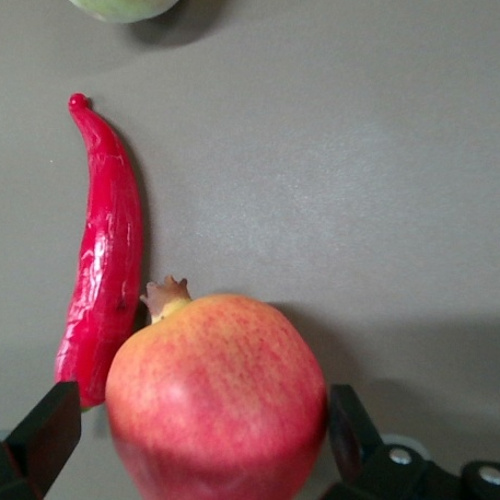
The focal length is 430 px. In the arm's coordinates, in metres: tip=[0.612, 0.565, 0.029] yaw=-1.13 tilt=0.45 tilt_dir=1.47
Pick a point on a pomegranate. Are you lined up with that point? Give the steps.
Pomegranate: at (212, 397)
Where the gripper would land: (209, 393)
Gap right in the image ≈ 0.020 m
Gap up in the image ≈ 0.009 m
Image right, in the arm's axes = (cos(yaw), sin(yaw)) = (cos(-1.13), sin(-1.13)) = (0.427, -0.904)
Image up, in the arm's axes = (-sin(yaw), cos(yaw)) = (0.904, 0.427)
Move = gap right · image right + gap up · image up = 0.020 · (0.427, -0.904) + 0.009 · (0.904, 0.427) = (0.017, -0.014) m
Goal = tip + move = (0.612, 0.565) + (0.017, -0.014) = (0.629, 0.551) m
Distance to move = √(0.017² + (-0.014)²) = 0.022 m
Lined up (within 0.02 m)? 0.022 ≥ 0.02, so no
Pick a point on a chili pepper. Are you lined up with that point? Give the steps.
Chili pepper: at (103, 259)
Where the gripper would land: (209, 393)
Gap right in the image ≈ -0.055 m
Gap up in the image ≈ 0.055 m
Image right, in the arm's axes = (cos(yaw), sin(yaw)) = (cos(-1.13), sin(-1.13)) = (0.427, -0.904)
Image up, in the arm's axes = (-sin(yaw), cos(yaw)) = (0.904, 0.427)
Move = gap right · image right + gap up · image up = -0.055 · (0.427, -0.904) + 0.055 · (0.904, 0.427) = (0.026, 0.073) m
Goal = tip + move = (0.612, 0.565) + (0.026, 0.073) = (0.638, 0.638) m
Distance to move = √(0.026² + 0.073²) = 0.077 m
Lined up (within 0.02 m)? 0.077 ≥ 0.02, so no
